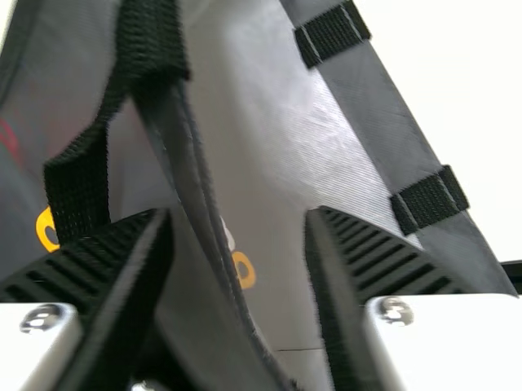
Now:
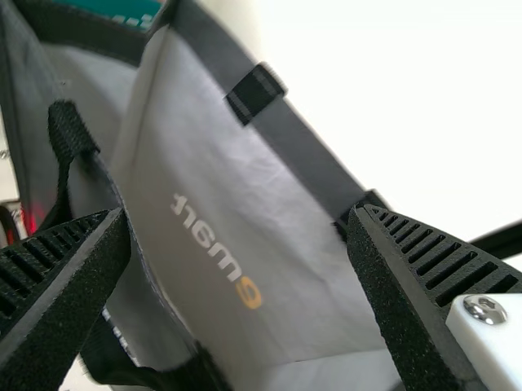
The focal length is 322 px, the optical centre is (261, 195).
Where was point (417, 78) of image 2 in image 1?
[474, 51]
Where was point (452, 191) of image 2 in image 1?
[480, 201]
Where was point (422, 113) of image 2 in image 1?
[468, 98]
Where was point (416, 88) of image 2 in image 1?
[469, 64]
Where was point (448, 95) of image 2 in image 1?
[509, 80]
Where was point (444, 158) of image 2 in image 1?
[482, 159]
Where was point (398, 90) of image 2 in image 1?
[445, 62]
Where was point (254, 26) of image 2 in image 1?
out of view
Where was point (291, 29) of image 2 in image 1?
out of view
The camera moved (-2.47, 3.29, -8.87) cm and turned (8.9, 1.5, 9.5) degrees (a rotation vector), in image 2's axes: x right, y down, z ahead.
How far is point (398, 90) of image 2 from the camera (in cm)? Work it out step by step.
In image 1: (445, 62)
Lens distortion: small
Corrected for the turn = (445, 62) rotated by (-8.9, -1.5, -9.5) degrees = (406, 93)
Disparity in x = 406 - 398 = 8 px, too small to triangulate
Estimated depth ≈ 57.2 cm
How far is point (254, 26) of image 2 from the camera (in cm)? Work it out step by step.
In image 1: out of view, so can't triangulate
Estimated depth ≈ 58.7 cm
